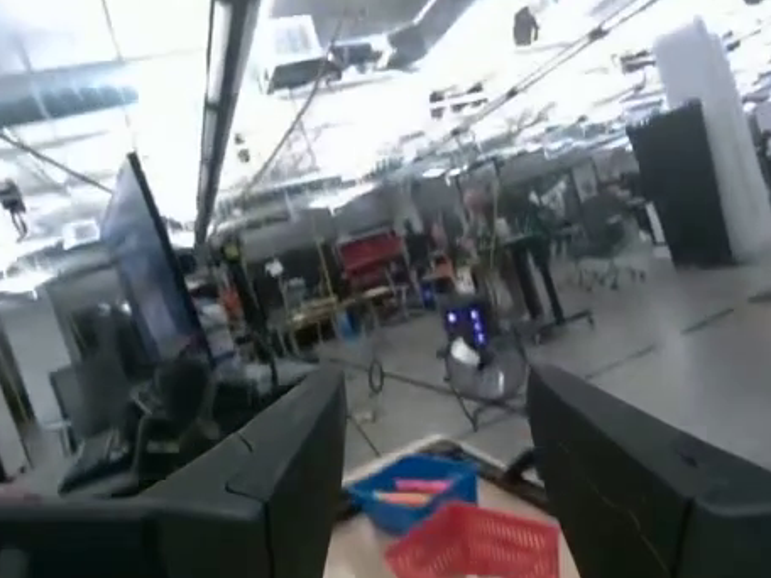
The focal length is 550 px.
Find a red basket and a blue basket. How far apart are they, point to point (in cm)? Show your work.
Red basket: at (481, 543), depth ≈ 59.0 cm
Blue basket: at (394, 519), depth ≈ 69.2 cm
Gap in the image plane ≈ 9.3 cm
Depth gap = 69.2 − 59.0 = 10.2 cm
Straight-line distance = √(gap in the image plane² + depth gap²) = √(9.3² + 10.2²) = 13.8 cm
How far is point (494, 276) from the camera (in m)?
4.950
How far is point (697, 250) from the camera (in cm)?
469.1
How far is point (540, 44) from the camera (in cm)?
472.8
